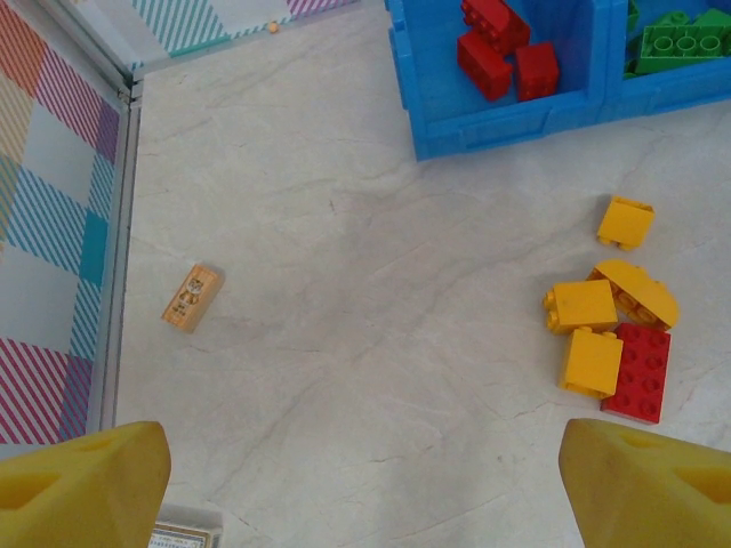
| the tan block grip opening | 0.032 meters. |
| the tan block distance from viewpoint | 0.413 meters. |
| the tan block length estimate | 0.062 meters. |
